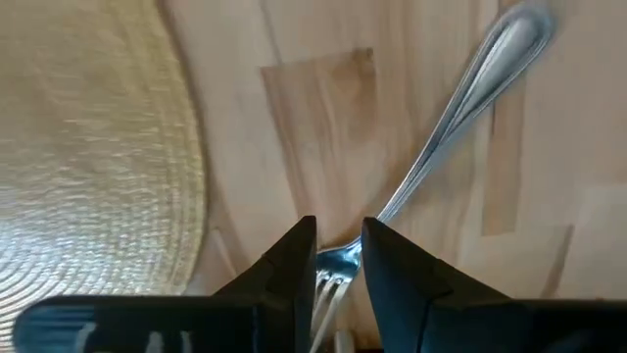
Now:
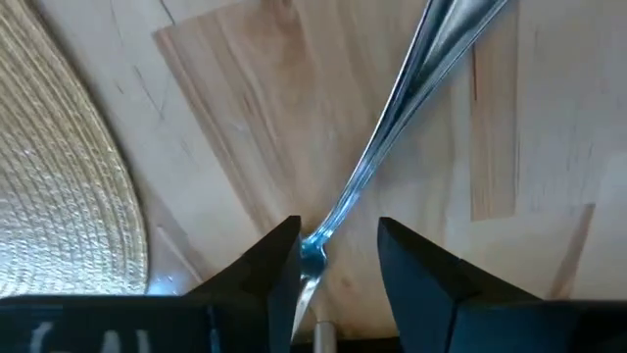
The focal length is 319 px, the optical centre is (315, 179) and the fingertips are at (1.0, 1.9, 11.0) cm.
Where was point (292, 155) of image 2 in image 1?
[348, 172]
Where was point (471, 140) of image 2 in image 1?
[487, 171]
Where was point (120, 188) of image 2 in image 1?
[195, 191]
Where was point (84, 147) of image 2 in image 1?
[175, 153]
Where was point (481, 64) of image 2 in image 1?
[498, 116]
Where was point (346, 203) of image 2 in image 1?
[386, 216]
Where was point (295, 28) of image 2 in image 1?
[370, 76]
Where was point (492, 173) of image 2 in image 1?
[500, 197]
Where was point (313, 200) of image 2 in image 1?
[359, 211]
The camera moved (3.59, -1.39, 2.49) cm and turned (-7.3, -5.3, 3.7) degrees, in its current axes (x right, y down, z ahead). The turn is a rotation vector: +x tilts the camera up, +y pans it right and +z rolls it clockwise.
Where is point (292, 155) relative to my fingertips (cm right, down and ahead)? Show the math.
In image 1: (348, 172)
Lens distortion: small
Without the rotation = (348, 172) rotated by (7.3, 5.3, -3.7) degrees = (377, 127)
Shift in x = 377 − 292 = 85 px
Pixels from centre = 377 − 315 = 62 px
Depth = (focal length × move right − pixels from centre × move ahead) ÷ shift = (319 × 3.59 − 62 × 2.49) ÷ 85 = (1145.21 − 154.38) ÷ 85 = 990.83 ÷ 85 = 11.7 cm
Right of the camera = (x − centre x) × depth ÷ focal length = (292 − 315) × 11.7 ÷ 319 = -0.8 cm
Down from the camera = (y − centre y) × depth ÷ focal length = (155 − 179) × 11.7 ÷ 319 = -0.9 cm
Offset = (right, down, depth) − fingertips = (-0.8, -0.9, 11.7) − (1.0, 1.9, 11.0) = (-1.8, -2.8, 0.7) cm
Between the fingers? no
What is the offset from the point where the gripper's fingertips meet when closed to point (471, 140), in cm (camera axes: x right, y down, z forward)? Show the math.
In image 1: (487, 171)
Lens distortion: small
Without the rotation = (487, 171) rotated by (7.3, 5.3, -3.7) degrees = (528, 115)
Shift in x = 528 − 471 = 57 px
Pixels from centre = 528 − 315 = 213 px
Depth = (focal length × move right − pixels from centre × move ahead) ÷ shift = (319 × 3.59 − 213 × 2.49) ÷ 57 = (1145.21 − 530.37) ÷ 57 = 614.84 ÷ 57 = 10.8 cm
Right of the camera = (x − centre x) × depth ÷ focal length = (471 − 315) × 10.8 ÷ 319 = 5.3 cm
Down from the camera = (y − centre y) × depth ÷ focal length = (140 − 179) × 10.8 ÷ 319 = -1.3 cm
Offset = (right, down, depth) − fingertips = (5.3, -1.3, 10.8) − (1.0, 1.9, 11.0) = (4.3, -3.2, -0.2) cm
Between the fingers? no
